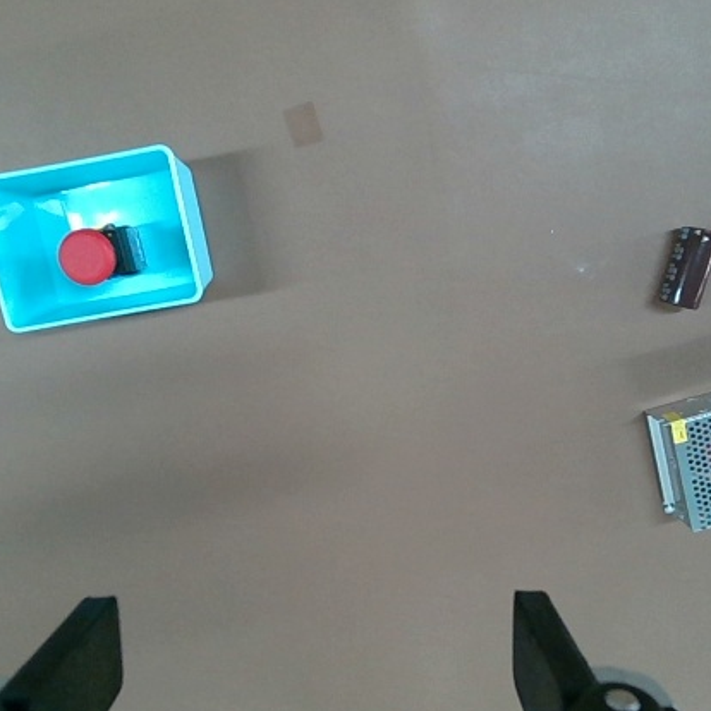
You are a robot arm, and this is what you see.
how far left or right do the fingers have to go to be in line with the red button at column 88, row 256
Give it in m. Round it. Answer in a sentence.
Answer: The horizontal offset in the image from the tool tip to the red button at column 88, row 256 is 0.18 m to the left.
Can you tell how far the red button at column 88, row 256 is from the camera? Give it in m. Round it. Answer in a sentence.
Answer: The red button at column 88, row 256 lies at roughly 0.45 m from the camera.
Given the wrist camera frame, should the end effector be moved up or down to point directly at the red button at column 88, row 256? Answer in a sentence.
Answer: In the wrist camera frame, the gripper points at the red button at column 88, row 256 by going up.
